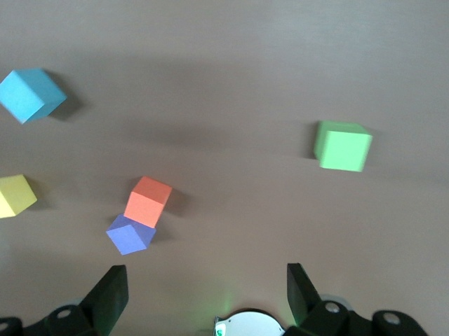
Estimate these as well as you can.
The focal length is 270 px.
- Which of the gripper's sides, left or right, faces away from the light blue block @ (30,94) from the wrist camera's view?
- right
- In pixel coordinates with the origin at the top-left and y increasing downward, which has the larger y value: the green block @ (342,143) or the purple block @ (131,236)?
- the purple block
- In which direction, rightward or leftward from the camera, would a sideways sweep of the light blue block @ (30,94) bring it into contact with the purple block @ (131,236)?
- rightward
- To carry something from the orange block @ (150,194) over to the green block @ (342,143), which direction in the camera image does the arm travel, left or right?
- right
